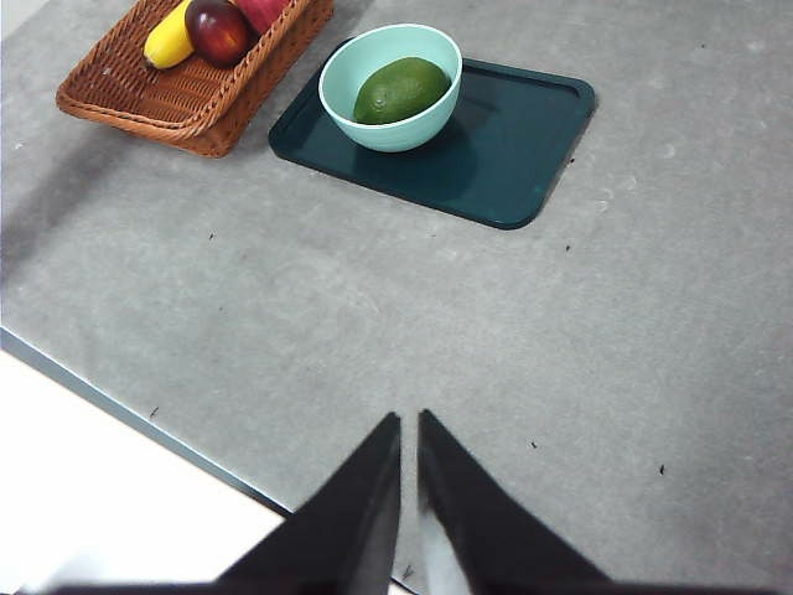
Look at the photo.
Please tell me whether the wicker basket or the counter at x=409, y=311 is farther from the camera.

The wicker basket.

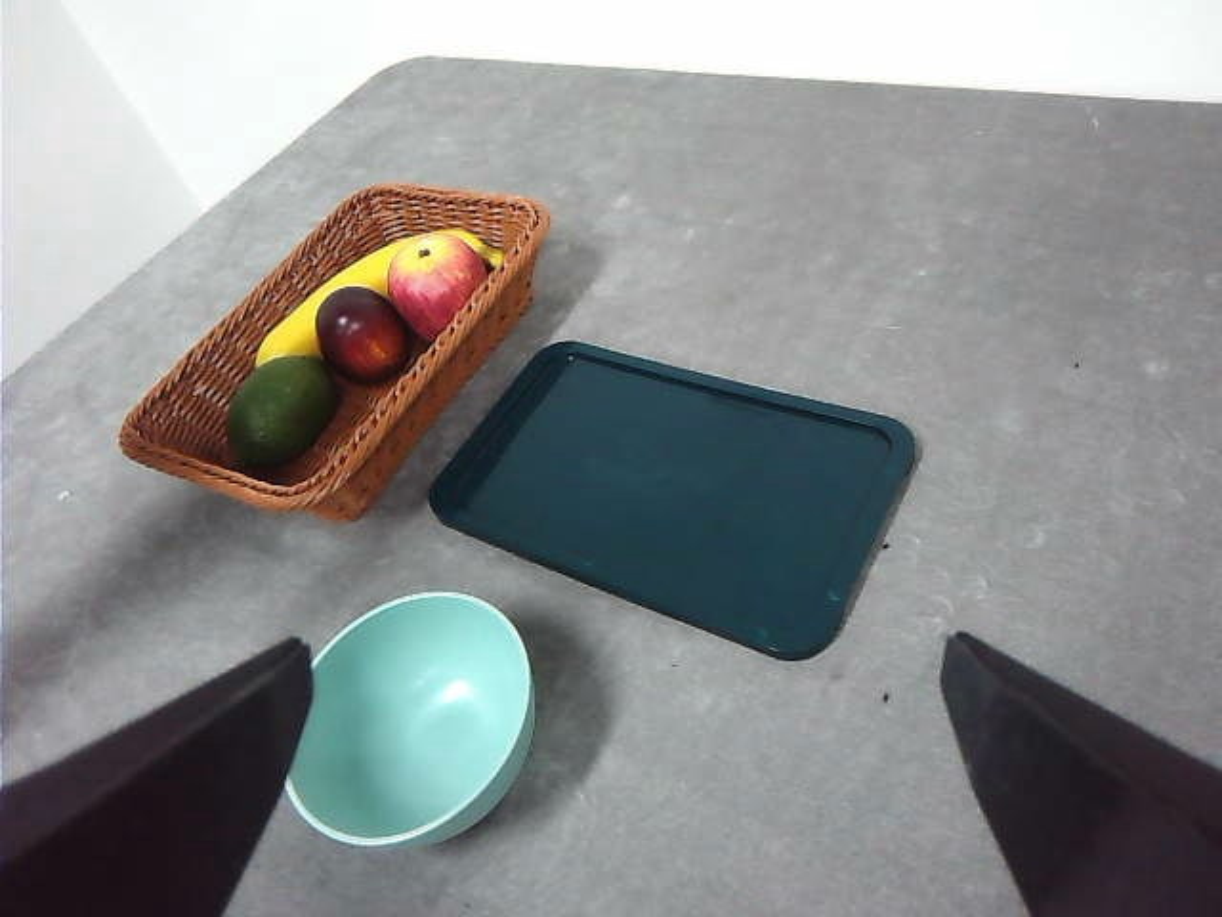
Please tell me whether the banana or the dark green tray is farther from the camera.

The banana.

